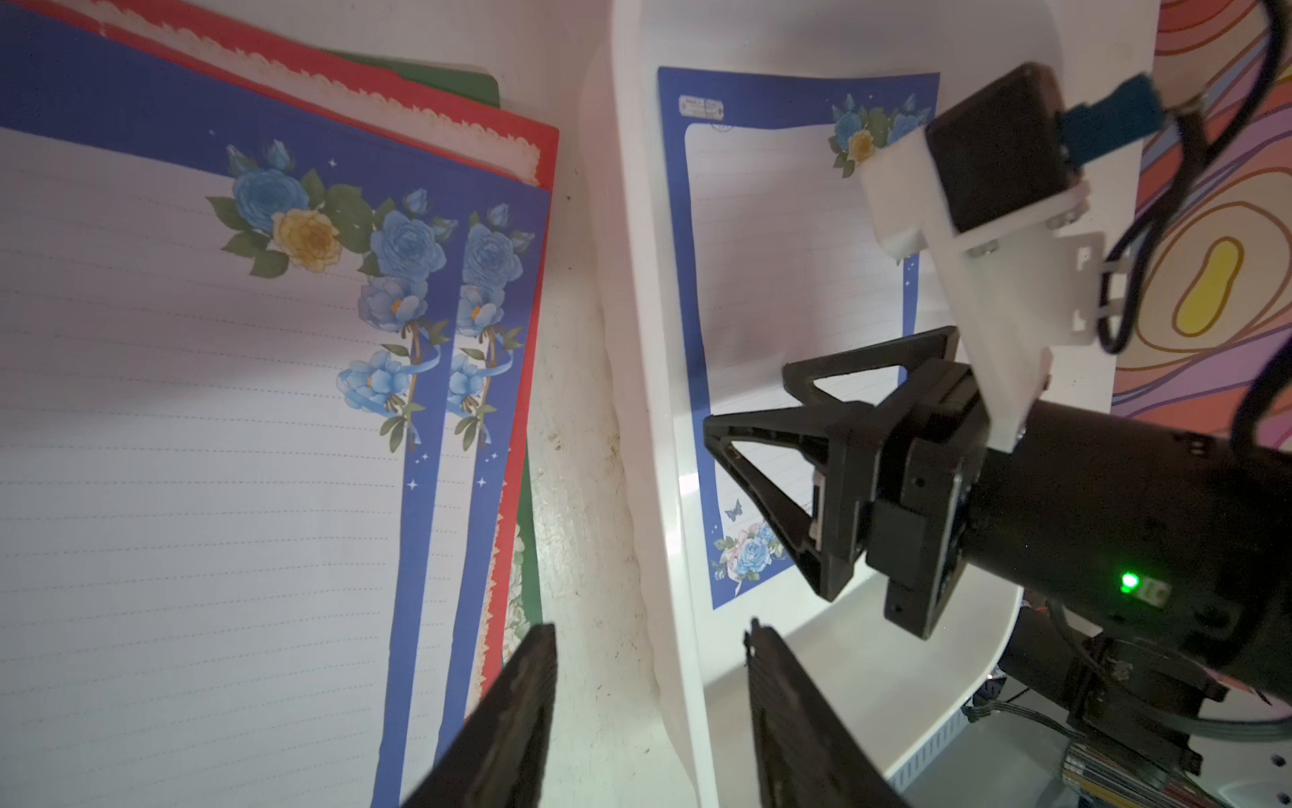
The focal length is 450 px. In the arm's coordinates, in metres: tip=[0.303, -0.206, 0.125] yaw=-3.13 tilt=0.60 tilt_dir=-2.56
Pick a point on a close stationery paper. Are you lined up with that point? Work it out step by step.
Close stationery paper: pixel (276, 220)
Going straight down, the gripper lands at: (519, 490)
Error right in the picture ≈ -0.070 m
Error up in the picture ≈ 0.094 m
Picture right, in the arm's axes = (cos(yaw), sin(yaw)) = (cos(-3.13), sin(-3.13)) = (-1.000, -0.012)
Picture up, in the arm's axes = (-sin(yaw), cos(yaw)) = (0.012, -1.000)
Move = error right * picture right + error up * picture up = -0.070 * (-1.000, -0.012) + 0.094 * (0.012, -1.000) = (0.071, -0.093) m
Goal = tip + move = (0.303, -0.206) + (0.071, -0.093) = (0.374, -0.299) m
Length of the move = sqrt(0.071^2 + (-0.093)^2) = 0.117 m
Lined up (within 0.02 m)? 0.117 >= 0.02, so no
